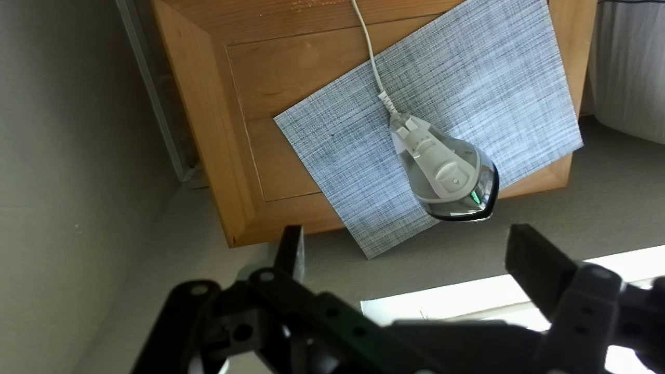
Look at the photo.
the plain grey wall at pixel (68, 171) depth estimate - 743 mm
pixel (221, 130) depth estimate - 607 mm
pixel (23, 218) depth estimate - 617 mm
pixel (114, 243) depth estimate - 852 mm
